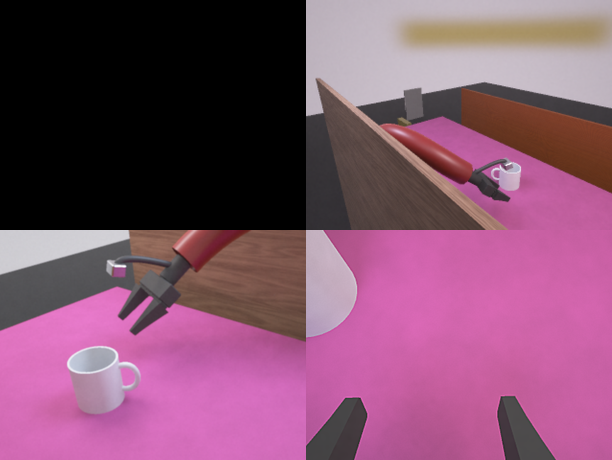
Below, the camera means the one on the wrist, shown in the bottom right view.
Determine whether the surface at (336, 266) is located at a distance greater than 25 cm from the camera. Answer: No.
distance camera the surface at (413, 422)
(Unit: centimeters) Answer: 17.6 cm from the camera.
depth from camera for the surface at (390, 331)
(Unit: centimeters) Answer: It's roughly 19.4 cm from the lens.
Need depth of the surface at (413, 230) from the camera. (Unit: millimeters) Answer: The camera is 224 mm from the surface at (413, 230).
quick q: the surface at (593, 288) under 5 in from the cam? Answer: No.
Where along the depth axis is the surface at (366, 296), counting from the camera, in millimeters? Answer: The depth is 200 mm.
